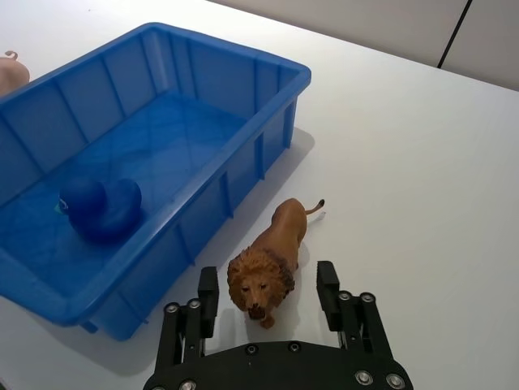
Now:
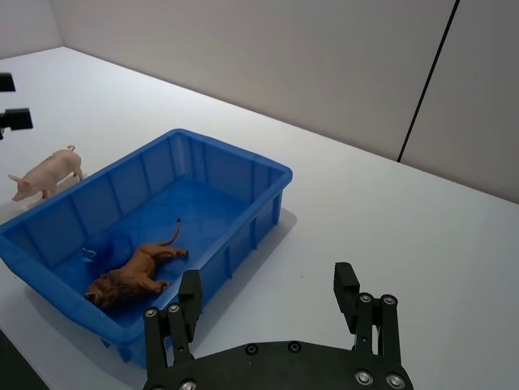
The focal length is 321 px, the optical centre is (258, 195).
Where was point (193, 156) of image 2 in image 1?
[176, 62]
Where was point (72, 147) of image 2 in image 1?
[13, 54]
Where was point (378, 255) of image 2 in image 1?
[422, 183]
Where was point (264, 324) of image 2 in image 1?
hidden
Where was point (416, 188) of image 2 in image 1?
[464, 99]
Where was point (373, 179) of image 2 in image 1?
[409, 90]
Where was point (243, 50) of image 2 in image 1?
out of view
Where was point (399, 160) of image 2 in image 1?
[440, 66]
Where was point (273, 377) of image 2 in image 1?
on the gripper
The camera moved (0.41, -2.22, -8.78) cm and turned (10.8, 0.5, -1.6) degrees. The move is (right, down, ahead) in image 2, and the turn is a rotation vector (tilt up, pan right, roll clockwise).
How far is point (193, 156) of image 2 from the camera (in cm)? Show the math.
Match in image 1: (176, 62)
Lens distortion: small
With the camera's turn undone = (176, 62) rotated by (-10.8, -0.5, 1.6) degrees = (181, 126)
Shift in y = 126 − 156 = -30 px
Pixels from centre = 126 − 195 = -69 px
Depth = (focal length × move down − pixels from centre × move ahead) ÷ shift = (321 × (-2.22) − (-69) × (-8.78)) ÷ (-30) = (-712.62 − 605.82) ÷ (-30) = -1318.44 ÷ (-30) = 43.9 cm
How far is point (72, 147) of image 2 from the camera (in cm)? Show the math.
Match in image 1: (13, 54)
Lens distortion: small
With the camera's turn undone = (13, 54) rotated by (-10.8, -0.5, 1.6) degrees = (27, 114)
Shift in x = 27 − 72 = -45 px
Pixels from centre = 27 − 258 = -231 px
Depth = (focal length × move right − pixels from centre × move ahead) ÷ shift = (321 × 0.41 − (-231) × (-8.78)) ÷ (-45) = (131.61 − 2028.18) ÷ (-45) = -1896.57 ÷ (-45) = 42.1 cm
